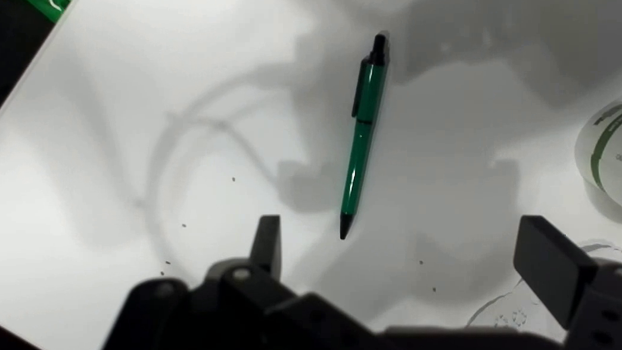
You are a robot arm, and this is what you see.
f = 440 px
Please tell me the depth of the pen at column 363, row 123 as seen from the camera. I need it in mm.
I'd say 281 millimeters.
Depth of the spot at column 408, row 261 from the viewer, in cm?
Depth: 33.2 centimeters.
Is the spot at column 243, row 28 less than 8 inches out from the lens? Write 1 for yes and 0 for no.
0
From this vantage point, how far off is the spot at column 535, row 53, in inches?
It's about 11.1 inches away.
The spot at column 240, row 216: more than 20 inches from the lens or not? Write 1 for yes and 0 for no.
0
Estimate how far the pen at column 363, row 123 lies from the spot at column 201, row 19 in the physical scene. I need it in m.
Around 0.118 meters.
